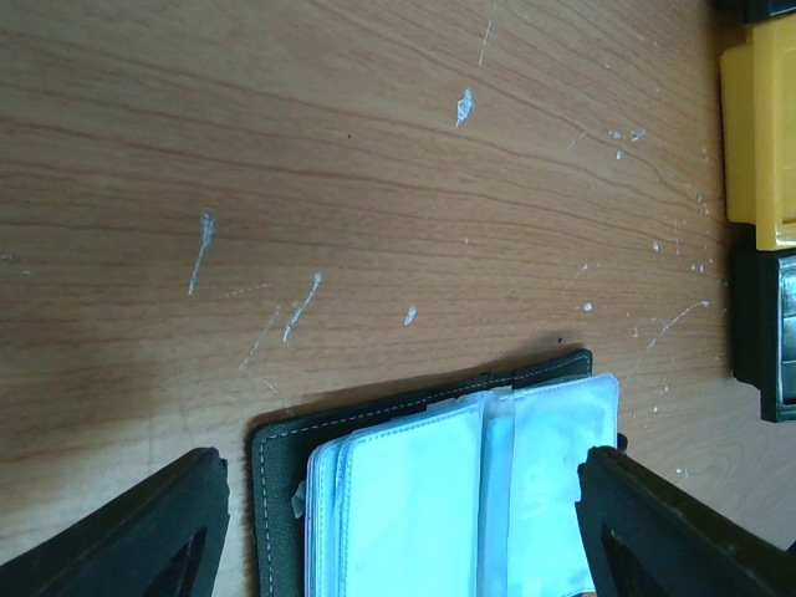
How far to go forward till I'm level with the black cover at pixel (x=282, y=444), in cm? 2.8
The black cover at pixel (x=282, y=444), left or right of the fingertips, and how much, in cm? 3.1 left
